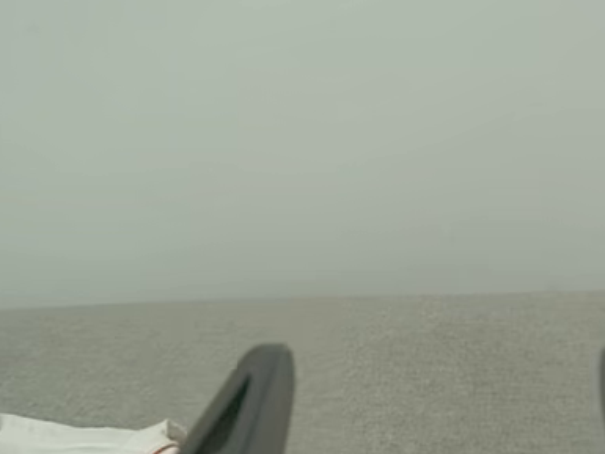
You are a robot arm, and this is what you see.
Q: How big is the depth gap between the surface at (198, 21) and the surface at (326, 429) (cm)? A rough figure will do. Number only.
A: 30
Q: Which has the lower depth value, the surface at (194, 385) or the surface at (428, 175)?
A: surface at (194, 385)
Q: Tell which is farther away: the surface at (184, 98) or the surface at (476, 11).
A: surface at (184, 98)
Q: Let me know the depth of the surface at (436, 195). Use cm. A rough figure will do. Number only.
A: 68
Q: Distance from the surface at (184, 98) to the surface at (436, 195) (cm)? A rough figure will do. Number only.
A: 23
